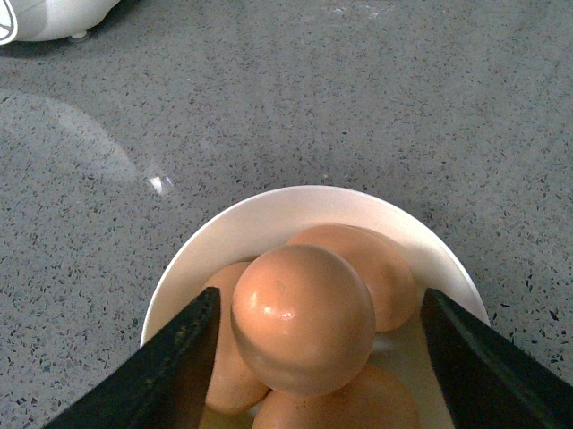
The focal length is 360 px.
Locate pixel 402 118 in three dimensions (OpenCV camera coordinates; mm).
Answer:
(73, -63, 224)

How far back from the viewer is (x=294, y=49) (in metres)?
0.268

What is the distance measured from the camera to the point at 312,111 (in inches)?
9.17

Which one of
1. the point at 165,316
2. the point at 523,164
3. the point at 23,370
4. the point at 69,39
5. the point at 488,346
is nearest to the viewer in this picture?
the point at 488,346

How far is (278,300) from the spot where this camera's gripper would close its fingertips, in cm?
1.8

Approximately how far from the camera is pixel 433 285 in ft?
0.435

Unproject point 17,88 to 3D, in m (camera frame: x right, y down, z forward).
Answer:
(-0.208, -0.101, 0.272)

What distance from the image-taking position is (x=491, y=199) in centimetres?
18.9

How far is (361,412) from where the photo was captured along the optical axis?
11.0 centimetres

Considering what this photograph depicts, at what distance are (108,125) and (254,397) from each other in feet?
0.682

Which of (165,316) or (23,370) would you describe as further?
(23,370)

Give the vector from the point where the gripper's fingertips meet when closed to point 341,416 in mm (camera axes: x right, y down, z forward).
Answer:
(9, 38, 8)

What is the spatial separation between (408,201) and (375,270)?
75 millimetres

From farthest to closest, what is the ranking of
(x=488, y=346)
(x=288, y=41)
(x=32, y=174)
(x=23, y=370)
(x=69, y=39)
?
(x=69, y=39)
(x=288, y=41)
(x=32, y=174)
(x=23, y=370)
(x=488, y=346)

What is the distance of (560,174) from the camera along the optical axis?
19.3cm

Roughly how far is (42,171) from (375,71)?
9.14 inches

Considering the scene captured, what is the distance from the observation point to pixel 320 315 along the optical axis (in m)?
0.087

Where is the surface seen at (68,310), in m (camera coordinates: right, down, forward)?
(-0.111, 0.046, 0.179)

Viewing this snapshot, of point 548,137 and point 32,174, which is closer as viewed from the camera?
point 548,137

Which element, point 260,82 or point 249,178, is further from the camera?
point 260,82

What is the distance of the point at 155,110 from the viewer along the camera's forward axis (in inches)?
9.71

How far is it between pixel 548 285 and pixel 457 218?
1.95 inches

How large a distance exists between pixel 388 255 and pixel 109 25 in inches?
12.34

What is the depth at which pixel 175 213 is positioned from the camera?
0.202 m

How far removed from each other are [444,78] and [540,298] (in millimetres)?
153

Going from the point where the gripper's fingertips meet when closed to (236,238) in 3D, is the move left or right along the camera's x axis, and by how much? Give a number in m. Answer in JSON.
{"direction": "left", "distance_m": 0.028}

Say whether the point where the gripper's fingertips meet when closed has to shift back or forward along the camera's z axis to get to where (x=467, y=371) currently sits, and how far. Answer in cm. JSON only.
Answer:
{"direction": "back", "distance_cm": 2.4}
